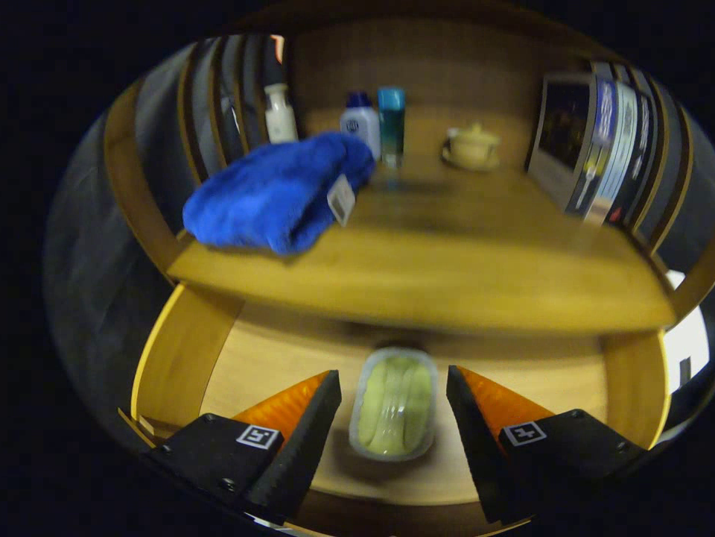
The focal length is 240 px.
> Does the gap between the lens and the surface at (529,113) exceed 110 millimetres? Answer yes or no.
Yes
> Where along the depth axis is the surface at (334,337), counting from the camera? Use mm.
281
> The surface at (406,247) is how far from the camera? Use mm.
199
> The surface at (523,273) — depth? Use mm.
161
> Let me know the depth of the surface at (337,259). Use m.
0.198
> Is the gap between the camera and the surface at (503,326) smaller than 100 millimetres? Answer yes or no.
No
